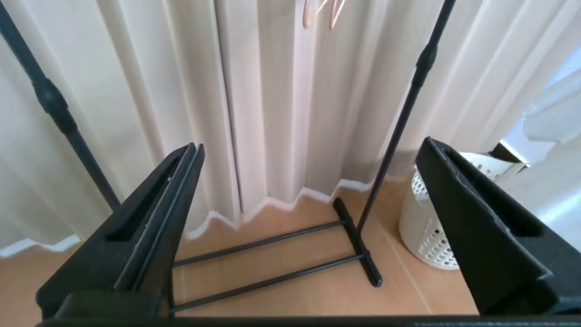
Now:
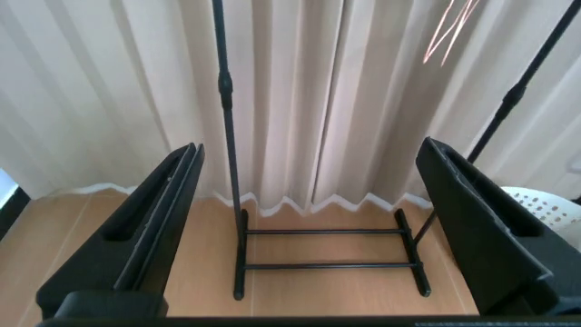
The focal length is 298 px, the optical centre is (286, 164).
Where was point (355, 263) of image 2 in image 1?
[300, 270]
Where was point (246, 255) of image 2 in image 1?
[173, 295]
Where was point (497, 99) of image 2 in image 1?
[411, 66]
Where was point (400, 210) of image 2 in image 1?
[338, 199]
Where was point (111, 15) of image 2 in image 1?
out of view
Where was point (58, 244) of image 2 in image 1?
out of view
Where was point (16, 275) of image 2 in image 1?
out of view
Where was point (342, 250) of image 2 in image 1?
[284, 258]
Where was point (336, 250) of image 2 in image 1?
[277, 260]
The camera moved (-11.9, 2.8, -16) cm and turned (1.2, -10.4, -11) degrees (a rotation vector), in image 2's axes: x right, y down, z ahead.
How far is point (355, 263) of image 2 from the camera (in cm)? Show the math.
Same point in image 1: (300, 270)
Lens distortion: small
With the camera's turn undone = (300, 270) rotated by (-1.2, 10.4, 11) degrees = (333, 285)
Shift in x = 333 - 355 = -22 px
Pixels from centre = 333 - 286 = 47 px
Depth = (focal length * move right - pixels from centre * move ahead) / shift = (298 * (-11.9) - 47 * (-16)) / (-22) = (-3546.2 - (-752)) / (-22) = -2794.2 / (-22) = 127.0 cm
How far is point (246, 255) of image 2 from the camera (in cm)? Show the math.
Same point in image 1: (173, 295)
Lens distortion: small
With the camera's turn undone = (173, 295) rotated by (-1.2, 10.4, 11) degrees = (209, 277)
Shift in x = 209 - 246 = -37 px
Pixels from centre = 209 - 286 = -77 px
Depth = (focal length * move right - pixels from centre * move ahead) / shift = (298 * (-11.9) - (-77) * (-16)) / (-37) = (-3546.2 - 1232) / (-37) = -4778.2 / (-37) = 129.1 cm
